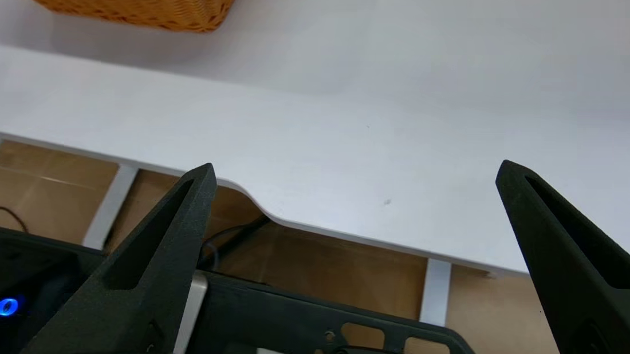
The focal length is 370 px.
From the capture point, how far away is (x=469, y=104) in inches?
13.88

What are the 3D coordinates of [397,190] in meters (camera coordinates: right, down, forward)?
(0.071, 0.011, 0.316)

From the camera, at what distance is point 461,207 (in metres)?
0.30

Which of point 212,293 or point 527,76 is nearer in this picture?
point 212,293

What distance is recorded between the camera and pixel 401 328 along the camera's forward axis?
259 millimetres

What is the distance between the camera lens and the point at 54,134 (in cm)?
37.0

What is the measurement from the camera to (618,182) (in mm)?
304

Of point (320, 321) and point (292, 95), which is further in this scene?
point (292, 95)

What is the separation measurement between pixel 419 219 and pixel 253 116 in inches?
7.24

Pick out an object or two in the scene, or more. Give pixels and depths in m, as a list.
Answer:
- tan basket (138, 1): 0.372 m

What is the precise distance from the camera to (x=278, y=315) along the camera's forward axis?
0.27 metres

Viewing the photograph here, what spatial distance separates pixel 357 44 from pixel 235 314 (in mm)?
294

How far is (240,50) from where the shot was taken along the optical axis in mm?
407

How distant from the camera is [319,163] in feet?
1.09

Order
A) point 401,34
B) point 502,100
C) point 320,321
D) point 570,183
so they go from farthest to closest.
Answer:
point 401,34, point 502,100, point 570,183, point 320,321

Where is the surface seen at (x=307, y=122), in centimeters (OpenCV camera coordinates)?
(-0.7, -5.2, 35.6)

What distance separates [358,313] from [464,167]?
6.18 inches

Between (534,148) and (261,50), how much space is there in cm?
28.8
